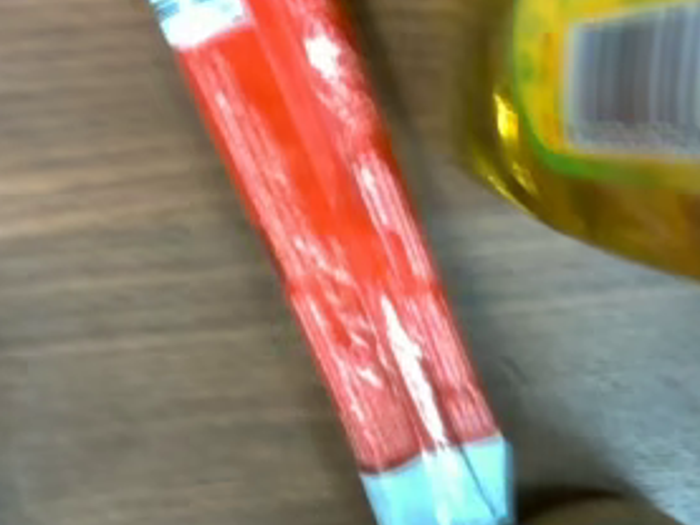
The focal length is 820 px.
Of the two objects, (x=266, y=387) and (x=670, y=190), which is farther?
(x=266, y=387)

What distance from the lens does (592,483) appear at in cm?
17.7

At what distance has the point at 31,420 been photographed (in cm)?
14.6

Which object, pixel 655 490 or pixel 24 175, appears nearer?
pixel 24 175

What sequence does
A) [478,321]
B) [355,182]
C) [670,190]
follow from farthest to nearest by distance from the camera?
[478,321], [355,182], [670,190]

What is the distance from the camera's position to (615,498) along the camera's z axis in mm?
178

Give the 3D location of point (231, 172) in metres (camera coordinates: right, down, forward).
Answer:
(-0.020, -0.015, 0.141)

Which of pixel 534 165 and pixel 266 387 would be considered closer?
pixel 534 165

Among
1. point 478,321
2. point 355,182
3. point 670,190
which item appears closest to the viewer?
point 670,190

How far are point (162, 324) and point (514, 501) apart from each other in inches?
3.28

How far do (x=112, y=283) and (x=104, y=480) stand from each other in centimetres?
3.8

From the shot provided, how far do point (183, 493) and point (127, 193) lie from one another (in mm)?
58

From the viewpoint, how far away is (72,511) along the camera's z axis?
15.1cm

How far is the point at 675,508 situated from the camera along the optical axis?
7.21 inches

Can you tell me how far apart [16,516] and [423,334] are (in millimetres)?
83

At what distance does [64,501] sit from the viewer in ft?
0.493

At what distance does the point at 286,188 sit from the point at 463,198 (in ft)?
0.125

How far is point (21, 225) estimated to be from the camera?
140 mm

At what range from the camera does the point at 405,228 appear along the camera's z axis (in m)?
0.142

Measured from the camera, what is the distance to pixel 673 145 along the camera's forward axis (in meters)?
0.086

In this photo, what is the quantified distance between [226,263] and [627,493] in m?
0.103

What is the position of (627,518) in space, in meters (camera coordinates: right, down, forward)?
(0.057, 0.052, 0.164)

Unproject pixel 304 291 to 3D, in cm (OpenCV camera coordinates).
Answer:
(-0.8, 0.5, 14.3)
